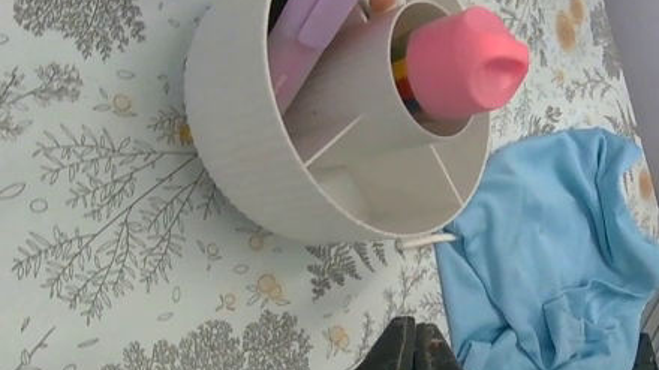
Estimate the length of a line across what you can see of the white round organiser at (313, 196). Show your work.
Real size ≈ 14.7 cm
Edges: (200, 24), (439, 227)
Size in pixels = √((439 − 200)² + (227 − 24)²) = 314 px
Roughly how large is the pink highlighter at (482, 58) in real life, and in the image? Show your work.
Real size ≈ 4.8 cm
Edges: (410, 85), (523, 43)
Size in pixels = √((523 − 410)² + (85 − 43)²) = 121 px
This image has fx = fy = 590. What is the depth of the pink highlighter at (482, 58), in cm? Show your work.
Depth = focal length × real size ÷ size in pixels = 590 × 4.8 ÷ 121 = 23.4 cm
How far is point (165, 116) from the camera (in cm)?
29.3
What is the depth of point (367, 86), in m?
0.25
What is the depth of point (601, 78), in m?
0.65
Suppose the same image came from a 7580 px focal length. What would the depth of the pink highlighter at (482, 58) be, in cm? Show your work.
Depth = focal length × real size ÷ size in pixels = 7580 × 4.8 ÷ 121 = 300.7 cm
